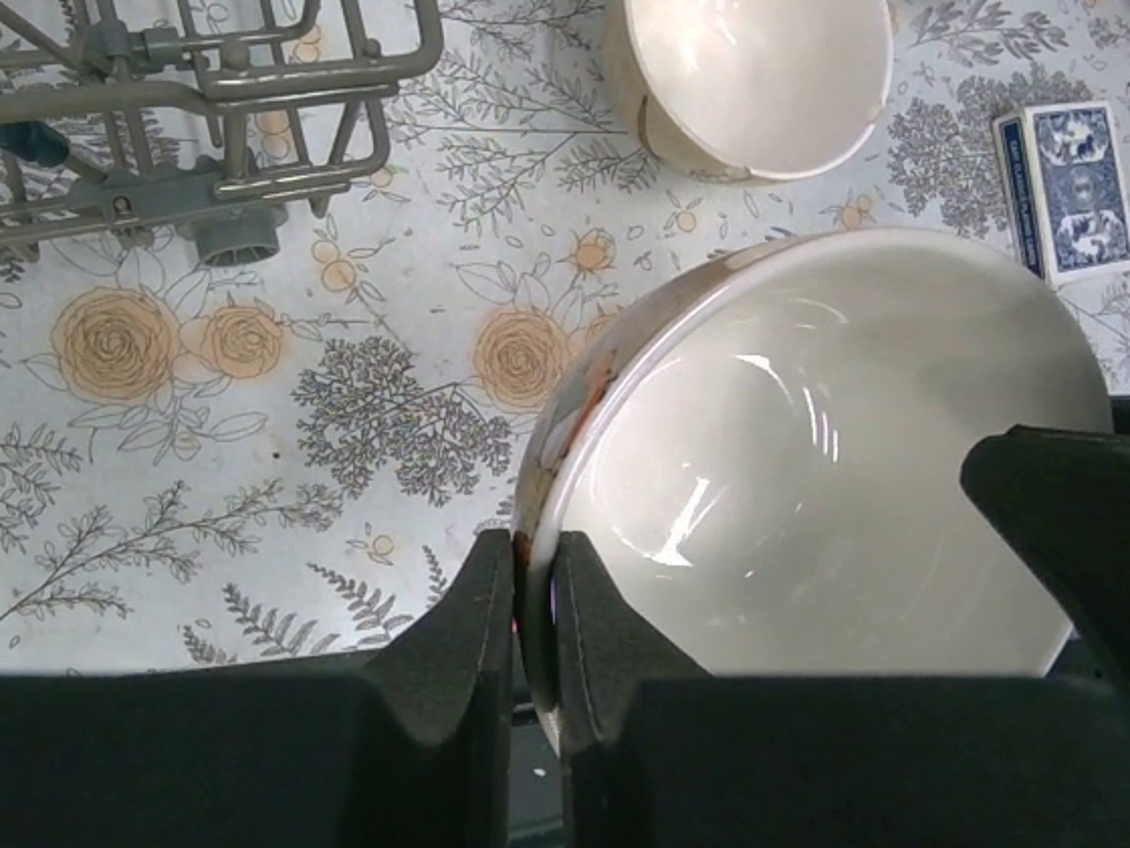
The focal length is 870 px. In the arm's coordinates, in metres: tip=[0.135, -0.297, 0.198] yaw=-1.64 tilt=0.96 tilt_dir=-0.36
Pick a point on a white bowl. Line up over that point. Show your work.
White bowl: pixel (755, 479)
Spot straight below the gripper: (356, 492)
Offset right in the image ≈ 0.059 m
Offset up in the image ≈ 0.009 m
Image right, in the arm's axes = (cos(yaw), sin(yaw)) = (cos(-1.64), sin(-1.64)) = (-0.069, -0.998)
Image up, in the arm's axes = (-sin(yaw), cos(yaw)) = (0.998, -0.069)
Move = offset right × image right + offset up × image up = 0.059 × (-0.069, -0.998) + 0.009 × (0.998, -0.069) = (0.005, -0.060) m
Goal = tip + move = (0.135, -0.297) + (0.005, -0.060) = (0.140, -0.357) m
Distance to move = √(0.005² + (-0.060)²) = 0.060 m
Lined up already (within 0.02 m)? 0.060 ≥ 0.02, so no
